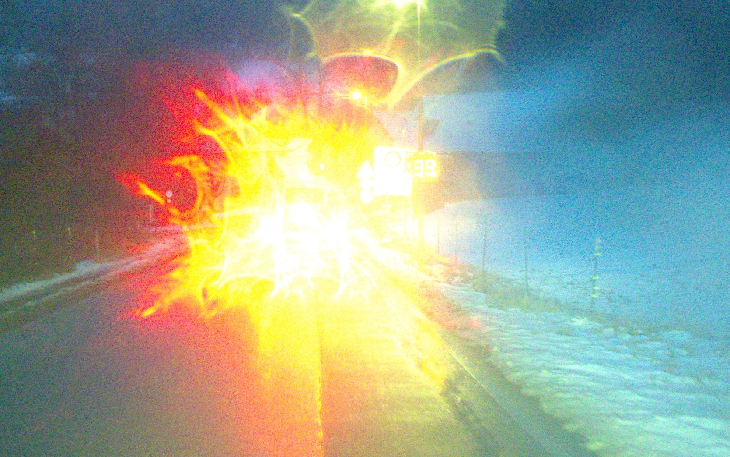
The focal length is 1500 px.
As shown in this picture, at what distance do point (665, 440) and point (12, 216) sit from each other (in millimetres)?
28287

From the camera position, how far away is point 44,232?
124ft

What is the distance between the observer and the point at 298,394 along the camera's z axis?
11.0m

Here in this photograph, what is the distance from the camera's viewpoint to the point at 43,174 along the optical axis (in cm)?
3673

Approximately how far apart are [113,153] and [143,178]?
1.26 meters

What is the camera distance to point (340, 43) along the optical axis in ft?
164

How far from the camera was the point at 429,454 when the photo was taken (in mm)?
8516

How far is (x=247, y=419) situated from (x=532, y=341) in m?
5.86

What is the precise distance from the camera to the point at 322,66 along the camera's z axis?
164ft

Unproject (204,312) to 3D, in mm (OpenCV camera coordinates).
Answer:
(-2116, 1097, 19655)

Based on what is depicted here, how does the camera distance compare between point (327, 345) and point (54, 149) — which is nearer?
point (327, 345)

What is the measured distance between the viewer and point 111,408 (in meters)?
10.2

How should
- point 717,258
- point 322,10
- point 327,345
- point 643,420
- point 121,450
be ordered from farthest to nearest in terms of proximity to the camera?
point 322,10 > point 717,258 > point 327,345 > point 643,420 > point 121,450

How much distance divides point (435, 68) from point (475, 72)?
52.8 inches

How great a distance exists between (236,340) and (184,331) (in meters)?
1.45

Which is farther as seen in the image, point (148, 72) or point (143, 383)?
point (148, 72)

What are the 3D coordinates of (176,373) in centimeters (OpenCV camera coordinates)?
(-156, 119, 1235)

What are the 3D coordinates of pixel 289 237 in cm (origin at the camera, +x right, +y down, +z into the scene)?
(-149, 17, 2962)

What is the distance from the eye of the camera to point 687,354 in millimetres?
15192

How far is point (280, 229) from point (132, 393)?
1843cm

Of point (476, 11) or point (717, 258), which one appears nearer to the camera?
point (717, 258)

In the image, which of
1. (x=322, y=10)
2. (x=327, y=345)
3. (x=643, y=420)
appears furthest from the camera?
(x=322, y=10)

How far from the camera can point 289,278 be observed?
29574 mm
